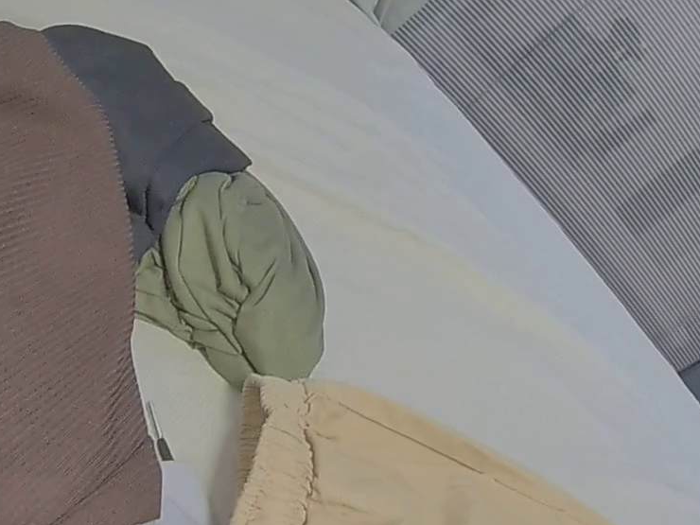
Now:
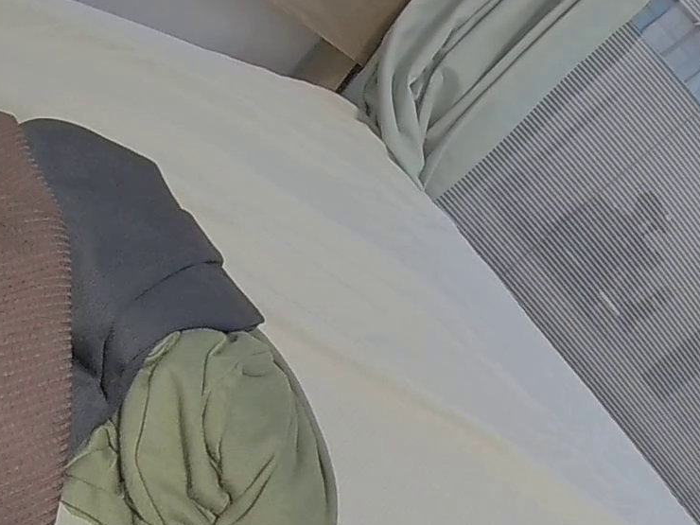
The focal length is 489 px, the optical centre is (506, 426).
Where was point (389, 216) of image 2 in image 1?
[347, 57]
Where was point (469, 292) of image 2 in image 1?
[430, 126]
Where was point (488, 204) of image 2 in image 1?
[449, 33]
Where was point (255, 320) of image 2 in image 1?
[245, 162]
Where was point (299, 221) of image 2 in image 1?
[265, 74]
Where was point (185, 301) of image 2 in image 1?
[196, 153]
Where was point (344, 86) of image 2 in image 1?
out of view
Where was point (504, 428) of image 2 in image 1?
[463, 247]
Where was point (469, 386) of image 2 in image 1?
[430, 211]
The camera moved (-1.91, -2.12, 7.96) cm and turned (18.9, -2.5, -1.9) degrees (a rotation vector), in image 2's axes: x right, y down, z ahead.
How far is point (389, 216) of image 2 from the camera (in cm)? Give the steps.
Same point in image 1: (347, 57)
Lens distortion: too large to triangulate
Depth by eye ≈ 63.5 cm
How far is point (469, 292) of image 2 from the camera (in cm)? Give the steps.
Same point in image 1: (430, 126)
Lens distortion: too large to triangulate
Depth by eye ≈ 73.0 cm
